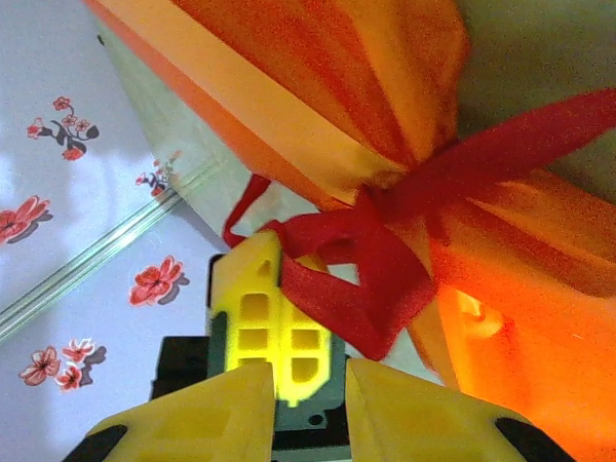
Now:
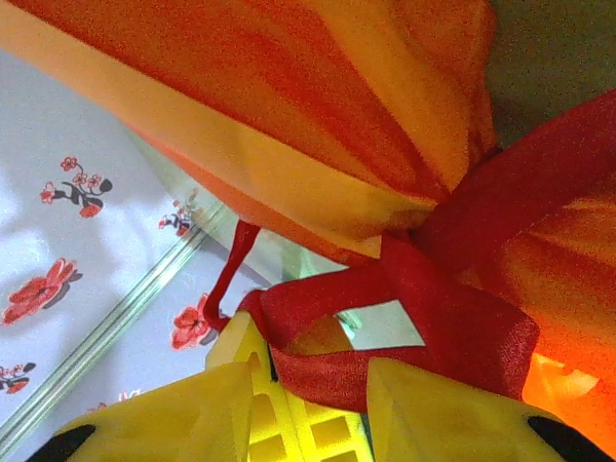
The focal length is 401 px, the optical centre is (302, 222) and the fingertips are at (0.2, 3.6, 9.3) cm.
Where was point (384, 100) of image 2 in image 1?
[383, 88]
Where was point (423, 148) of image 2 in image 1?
[404, 127]
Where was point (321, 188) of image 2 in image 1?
[326, 146]
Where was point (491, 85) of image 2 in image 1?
[459, 94]
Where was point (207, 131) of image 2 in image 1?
[247, 86]
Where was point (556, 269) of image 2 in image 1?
[483, 225]
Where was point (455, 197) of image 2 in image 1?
[421, 168]
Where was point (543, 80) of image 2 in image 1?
[495, 98]
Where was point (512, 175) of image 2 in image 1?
[462, 156]
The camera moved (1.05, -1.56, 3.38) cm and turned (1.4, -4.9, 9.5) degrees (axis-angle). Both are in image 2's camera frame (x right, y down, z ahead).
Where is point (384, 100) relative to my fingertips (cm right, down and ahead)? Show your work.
In image 1: (383, 88)
Lens distortion: small
Corrected for the turn = (383, 88) rotated by (-1.4, 4.9, -9.5) degrees = (396, 82)
Shift in y = 82 − 100 = -18 px
Pixels from centre = 82 − 222 = -140 px
Depth = (focal length × move down − pixels from centre × move ahead) ÷ shift = (401 × (-1.56) − (-140) × 3.38) ÷ (-18) = (-625.56 − (-473.2)) ÷ (-18) = -152.36 ÷ (-18) = 8.5 cm
Right of the camera = (x − centre x) × depth ÷ focal length = (384 − 302) × 8.5 ÷ 401 = 1.7 cm
Down from the camera = (y − centre y) × depth ÷ focal length = (100 − 222) × 8.5 ÷ 401 = -2.6 cm
From the fingertips = (right, down, depth) − fingertips = (1.7, -2.6, 8.5) − (0.2, 3.6, 9.3) = (1.5, -6.2, -0.8) cm
If I closed now, would that point be between the fingertips? no
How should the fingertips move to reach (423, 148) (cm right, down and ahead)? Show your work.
In image 1: (404, 127)
Lens distortion: small
Corrected for the turn = (404, 127) rotated by (-1.4, 4.9, -9.5) degrees = (424, 116)
Shift in y = 116 − 148 = -32 px
Pixels from centre = 116 − 222 = -106 px
Depth = (focal length × move down − pixels from centre × move ahead) ÷ shift = (401 × (-1.56) − (-106) × 3.38) ÷ (-32) = (-625.56 − (-358.28)) ÷ (-32) = -267.28 ÷ (-32) = 8.4 cm
Right of the camera = (x − centre x) × depth ÷ focal length = (423 − 302) × 8.4 ÷ 401 = 2.5 cm
Down from the camera = (y − centre y) × depth ÷ focal length = (148 − 222) × 8.4 ÷ 401 = -1.6 cm
From the fingertips = (right, down, depth) − fingertips = (2.5, -1.6, 8.4) − (0.2, 3.6, 9.3) = (2.3, -5.2, -0.9) cm
If I closed now, would that point be between the fingertips? no
